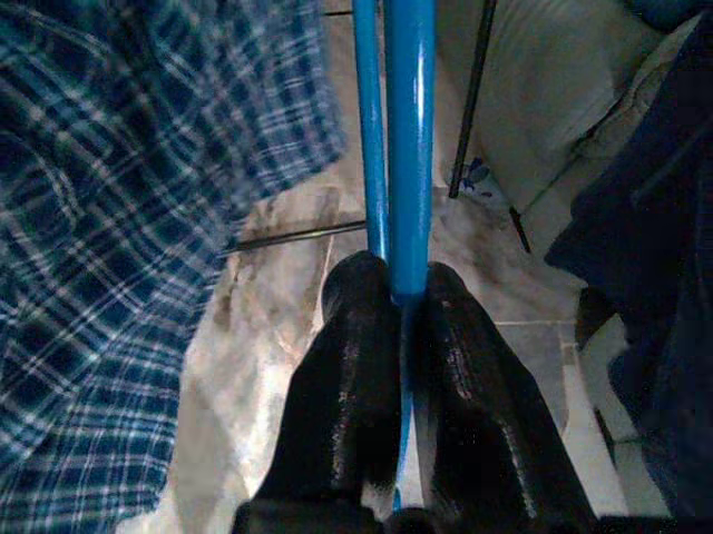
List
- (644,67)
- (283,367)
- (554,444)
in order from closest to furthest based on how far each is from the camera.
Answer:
1. (554,444)
2. (644,67)
3. (283,367)

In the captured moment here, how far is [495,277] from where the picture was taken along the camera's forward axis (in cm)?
89.1

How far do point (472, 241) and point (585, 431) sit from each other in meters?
0.404

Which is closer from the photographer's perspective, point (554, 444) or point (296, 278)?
point (554, 444)

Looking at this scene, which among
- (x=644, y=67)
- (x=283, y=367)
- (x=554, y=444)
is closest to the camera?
(x=554, y=444)

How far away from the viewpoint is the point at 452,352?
0.066 metres

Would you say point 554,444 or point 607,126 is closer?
point 554,444

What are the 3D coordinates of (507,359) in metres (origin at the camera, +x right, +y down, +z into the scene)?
(0.022, 0.014, 0.067)

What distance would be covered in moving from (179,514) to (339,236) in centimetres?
53.4

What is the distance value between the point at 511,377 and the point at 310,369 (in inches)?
1.13

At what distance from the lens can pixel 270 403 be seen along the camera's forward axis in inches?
29.69

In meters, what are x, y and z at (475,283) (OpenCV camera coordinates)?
(0.224, 0.040, 0.881)

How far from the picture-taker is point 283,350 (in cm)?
78.8

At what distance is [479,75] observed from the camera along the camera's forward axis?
669mm

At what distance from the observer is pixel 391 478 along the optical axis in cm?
6.7

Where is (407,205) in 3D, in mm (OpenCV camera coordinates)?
(7, -9, 70)

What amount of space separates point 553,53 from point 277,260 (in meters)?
0.560

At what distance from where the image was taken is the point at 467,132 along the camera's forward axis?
74.9 centimetres

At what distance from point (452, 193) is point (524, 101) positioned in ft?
0.656

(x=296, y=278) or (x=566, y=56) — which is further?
(x=296, y=278)

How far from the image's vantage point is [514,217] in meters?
0.934

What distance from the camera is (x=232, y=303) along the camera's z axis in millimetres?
807

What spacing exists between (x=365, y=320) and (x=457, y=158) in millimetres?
761
